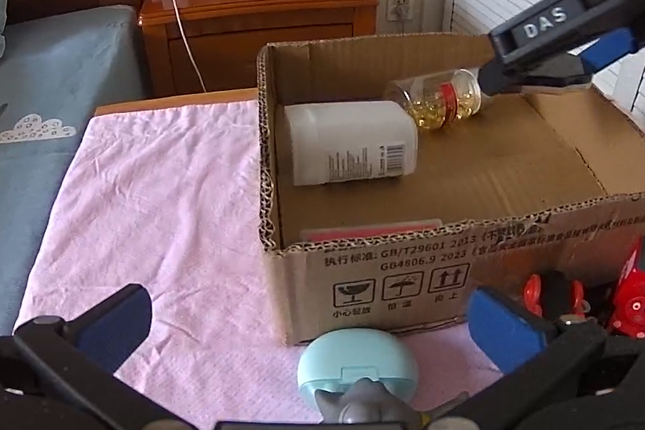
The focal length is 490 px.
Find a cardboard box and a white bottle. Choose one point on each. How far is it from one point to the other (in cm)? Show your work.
Cardboard box: at (542, 181), depth ≈ 33.0 cm
White bottle: at (361, 140), depth ≈ 31.1 cm
Difference in the image plane ≈ 14.2 cm
Depth difference = 33.0 - 31.1 = 1.9 cm
Distance = sqrt(difference in the image plane^2 + depth difference^2) = sqrt(14.2^2 + 1.9^2) = 14.3 cm
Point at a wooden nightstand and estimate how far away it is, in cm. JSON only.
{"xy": [230, 16], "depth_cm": 89.1}
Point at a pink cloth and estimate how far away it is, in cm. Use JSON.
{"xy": [157, 198], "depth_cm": 35.2}
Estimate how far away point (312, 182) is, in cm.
31.7
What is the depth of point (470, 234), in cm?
21.3
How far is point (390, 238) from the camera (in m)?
0.21
